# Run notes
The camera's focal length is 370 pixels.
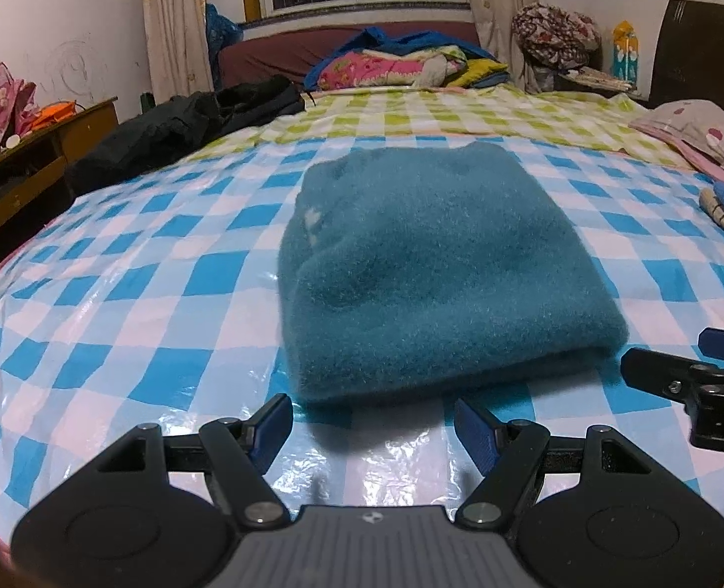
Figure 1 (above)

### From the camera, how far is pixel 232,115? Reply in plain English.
Maybe 34.5 inches.

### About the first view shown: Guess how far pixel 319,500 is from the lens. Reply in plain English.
Roughly 6.7 inches.

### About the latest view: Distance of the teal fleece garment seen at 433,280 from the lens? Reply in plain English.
It's about 8.8 inches away.

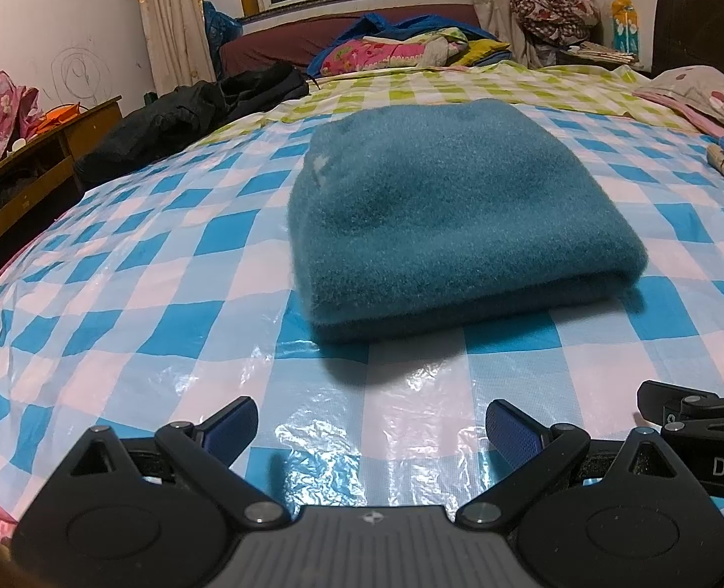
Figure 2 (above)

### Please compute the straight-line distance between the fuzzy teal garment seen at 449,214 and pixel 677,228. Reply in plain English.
~9.6 inches

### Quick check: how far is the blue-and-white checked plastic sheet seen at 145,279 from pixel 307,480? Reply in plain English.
Around 9.9 inches, point to point.

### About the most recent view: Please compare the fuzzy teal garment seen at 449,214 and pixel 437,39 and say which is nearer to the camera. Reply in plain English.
It looks like the fuzzy teal garment seen at 449,214 is nearer.

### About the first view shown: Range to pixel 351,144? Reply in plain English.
Somewhere near 24.2 inches.

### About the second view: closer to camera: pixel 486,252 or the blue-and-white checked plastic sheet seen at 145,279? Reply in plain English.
Pixel 486,252 is nearer.

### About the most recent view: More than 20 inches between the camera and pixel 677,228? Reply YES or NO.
NO.

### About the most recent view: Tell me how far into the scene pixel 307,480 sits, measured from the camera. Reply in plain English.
Approximately 6.0 inches.

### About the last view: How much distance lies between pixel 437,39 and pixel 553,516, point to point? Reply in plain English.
Best guess: 78.7 inches.

